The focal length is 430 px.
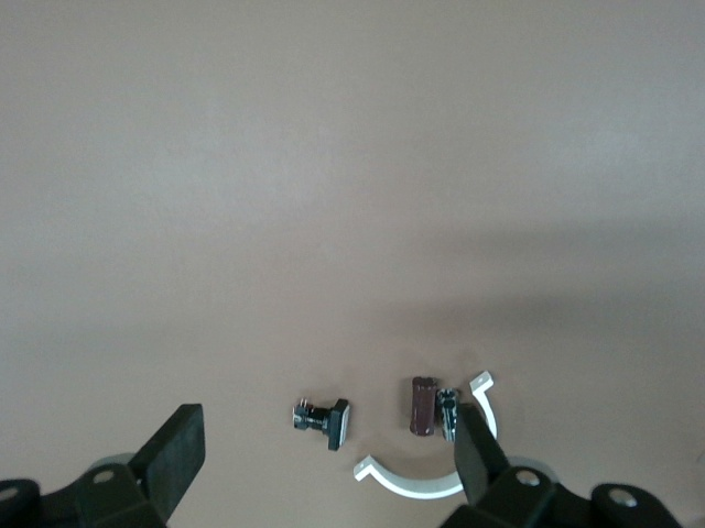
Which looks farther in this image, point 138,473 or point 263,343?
point 263,343

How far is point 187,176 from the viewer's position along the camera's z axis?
47.9 cm

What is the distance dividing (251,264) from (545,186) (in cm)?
33.8

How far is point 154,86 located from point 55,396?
40.0cm

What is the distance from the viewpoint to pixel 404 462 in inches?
20.49

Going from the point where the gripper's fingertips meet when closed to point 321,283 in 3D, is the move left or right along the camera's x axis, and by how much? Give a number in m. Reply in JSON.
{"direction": "left", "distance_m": 0.030}

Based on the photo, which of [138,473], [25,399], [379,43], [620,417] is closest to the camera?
[138,473]

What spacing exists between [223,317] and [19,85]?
343mm

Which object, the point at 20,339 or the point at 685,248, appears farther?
the point at 20,339

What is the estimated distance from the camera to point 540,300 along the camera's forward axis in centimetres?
48.0

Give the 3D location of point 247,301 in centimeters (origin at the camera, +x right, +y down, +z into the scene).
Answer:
(-12.7, 3.9, 49.9)

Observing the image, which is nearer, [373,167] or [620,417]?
[373,167]

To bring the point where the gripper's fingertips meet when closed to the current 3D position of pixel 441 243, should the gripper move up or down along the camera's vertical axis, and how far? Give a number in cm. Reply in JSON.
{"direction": "up", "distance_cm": 9.0}

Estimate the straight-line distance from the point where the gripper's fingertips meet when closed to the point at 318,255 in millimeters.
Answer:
332

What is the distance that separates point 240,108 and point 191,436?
0.405 meters

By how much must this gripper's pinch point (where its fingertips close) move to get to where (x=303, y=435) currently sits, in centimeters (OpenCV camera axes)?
(-5.4, 14.2, 35.8)

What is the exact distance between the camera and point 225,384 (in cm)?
51.7

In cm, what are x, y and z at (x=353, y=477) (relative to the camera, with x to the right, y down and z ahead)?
(-0.4, 26.0, 52.7)

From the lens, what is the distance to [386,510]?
1.744ft

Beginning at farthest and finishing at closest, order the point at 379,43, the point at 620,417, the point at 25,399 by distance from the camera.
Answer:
the point at 25,399
the point at 620,417
the point at 379,43

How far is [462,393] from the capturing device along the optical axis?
502mm

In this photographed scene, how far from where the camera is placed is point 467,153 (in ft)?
1.505

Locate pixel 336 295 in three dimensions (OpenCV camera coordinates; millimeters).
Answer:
(-22, 31, 492)

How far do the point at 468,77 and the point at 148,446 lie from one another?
44.9 cm

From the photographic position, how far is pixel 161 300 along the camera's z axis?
50.5 centimetres

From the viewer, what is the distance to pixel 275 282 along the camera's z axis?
493 millimetres

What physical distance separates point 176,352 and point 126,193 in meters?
0.196
